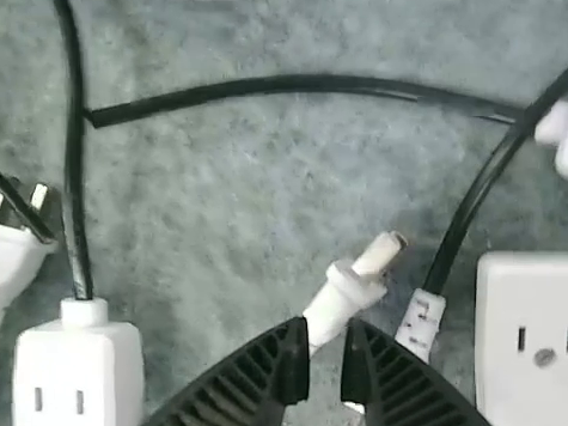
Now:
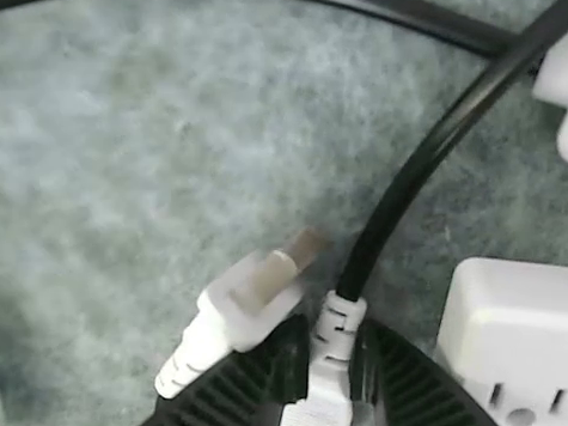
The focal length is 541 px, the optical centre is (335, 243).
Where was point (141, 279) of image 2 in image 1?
[266, 283]
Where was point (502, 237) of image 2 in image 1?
[527, 245]
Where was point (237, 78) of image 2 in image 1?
[344, 142]
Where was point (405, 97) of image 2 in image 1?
[452, 150]
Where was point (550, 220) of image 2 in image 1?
[562, 232]
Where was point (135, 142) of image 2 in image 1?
[275, 184]
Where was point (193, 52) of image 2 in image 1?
[318, 128]
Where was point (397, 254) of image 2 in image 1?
[453, 260]
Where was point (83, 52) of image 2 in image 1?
[250, 130]
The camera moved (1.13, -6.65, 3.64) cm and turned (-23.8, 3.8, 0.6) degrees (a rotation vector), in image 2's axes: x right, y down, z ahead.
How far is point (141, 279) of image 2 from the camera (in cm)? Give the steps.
Match in image 1: (266, 283)
Lens distortion: small
With the camera's turn undone = (266, 283) rotated by (23.8, -3.8, -0.6) degrees = (223, 51)
Shift in y = 51 - 279 = -228 px
Pixels from centre = 51 - 243 = -192 px
Depth = (focal length * move down - pixels from centre * move ahead) / shift = (541 * (-6.65) - (-192) * 3.64) / (-228) = (-3597.65 - (-698.88)) / (-228) = -2898.77 / (-228) = 12.7 cm
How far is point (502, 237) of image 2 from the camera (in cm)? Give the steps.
Match in image 1: (527, 245)
Lens distortion: small
With the camera's turn undone = (527, 245) rotated by (23.8, -3.8, -0.6) degrees = (501, 7)
Shift in y = 7 - 237 = -230 px
Pixels from centre = 7 - 243 = -236 px
Depth = (focal length * move down - pixels from centre * move ahead) / shift = (541 * (-6.65) - (-236) * 3.64) / (-230) = (-3597.65 - (-859.04)) / (-230) = -2738.61 / (-230) = 11.9 cm
